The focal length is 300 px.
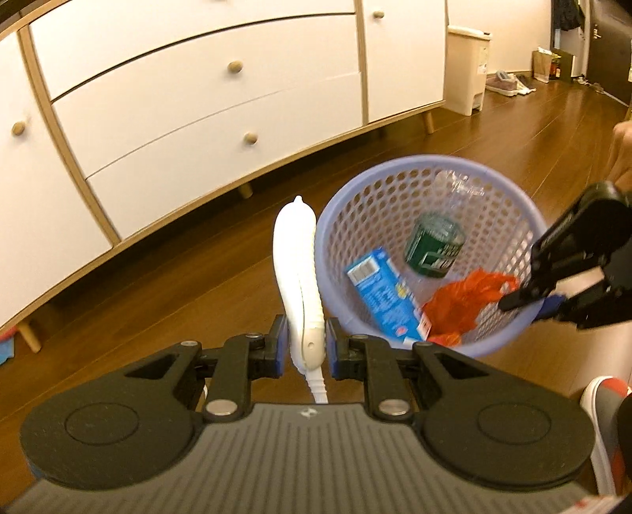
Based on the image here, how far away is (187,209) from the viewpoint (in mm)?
496

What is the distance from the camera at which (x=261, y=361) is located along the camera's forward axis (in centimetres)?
9.4

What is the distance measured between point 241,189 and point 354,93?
35.0 cm

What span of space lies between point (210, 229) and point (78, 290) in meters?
0.38

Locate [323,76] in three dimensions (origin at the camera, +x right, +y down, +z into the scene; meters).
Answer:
(0.028, -0.349, 0.506)

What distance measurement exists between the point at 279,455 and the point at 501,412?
0.05 m

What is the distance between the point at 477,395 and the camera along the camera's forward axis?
5.8 cm

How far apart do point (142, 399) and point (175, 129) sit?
453 mm

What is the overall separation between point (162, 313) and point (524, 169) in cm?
101.7

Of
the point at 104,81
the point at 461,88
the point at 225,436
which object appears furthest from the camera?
the point at 461,88

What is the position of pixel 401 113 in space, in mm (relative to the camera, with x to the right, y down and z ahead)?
(247, -371, 691)

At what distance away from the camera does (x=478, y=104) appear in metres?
1.02

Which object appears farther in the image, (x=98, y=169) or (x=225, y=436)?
(x=98, y=169)

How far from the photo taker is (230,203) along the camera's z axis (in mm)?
695

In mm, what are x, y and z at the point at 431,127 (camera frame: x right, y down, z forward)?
(416, -423, 867)

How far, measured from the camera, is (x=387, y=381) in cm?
7.1

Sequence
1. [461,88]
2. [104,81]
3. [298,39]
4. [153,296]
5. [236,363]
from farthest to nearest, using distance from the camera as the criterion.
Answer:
[461,88] → [153,296] → [298,39] → [104,81] → [236,363]

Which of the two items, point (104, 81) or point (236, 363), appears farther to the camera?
point (104, 81)

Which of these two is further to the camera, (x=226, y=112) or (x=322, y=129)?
(x=322, y=129)

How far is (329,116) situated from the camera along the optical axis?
56.8 cm

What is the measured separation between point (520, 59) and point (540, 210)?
1.91 meters

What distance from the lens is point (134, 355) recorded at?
0.42 m

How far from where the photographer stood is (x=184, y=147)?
0.43 metres
